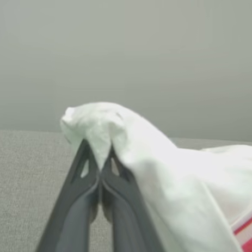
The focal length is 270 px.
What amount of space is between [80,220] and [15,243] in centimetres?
21.7

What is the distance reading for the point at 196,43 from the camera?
0.56m

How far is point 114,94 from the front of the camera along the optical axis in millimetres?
622

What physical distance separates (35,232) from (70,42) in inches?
15.91

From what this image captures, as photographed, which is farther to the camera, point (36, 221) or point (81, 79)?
point (81, 79)

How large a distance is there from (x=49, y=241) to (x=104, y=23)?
1.709ft

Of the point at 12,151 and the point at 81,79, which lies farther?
the point at 81,79

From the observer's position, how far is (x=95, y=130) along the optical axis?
8.7 centimetres

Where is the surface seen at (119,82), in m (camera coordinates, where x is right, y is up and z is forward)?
(-0.015, 0.100, 0.604)

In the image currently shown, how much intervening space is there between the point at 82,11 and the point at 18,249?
43.7 centimetres

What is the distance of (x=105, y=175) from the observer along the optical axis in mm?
79

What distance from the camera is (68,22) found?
1.703 feet

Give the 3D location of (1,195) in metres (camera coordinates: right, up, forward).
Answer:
(-0.140, -0.078, 0.284)

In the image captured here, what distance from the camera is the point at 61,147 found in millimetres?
376

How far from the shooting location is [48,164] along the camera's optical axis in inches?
13.37

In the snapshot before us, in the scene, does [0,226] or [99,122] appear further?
[0,226]

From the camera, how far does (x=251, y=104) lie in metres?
0.66

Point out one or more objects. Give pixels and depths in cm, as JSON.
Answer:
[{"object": "white sleeve", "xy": [101, 128], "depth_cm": 8.7}]
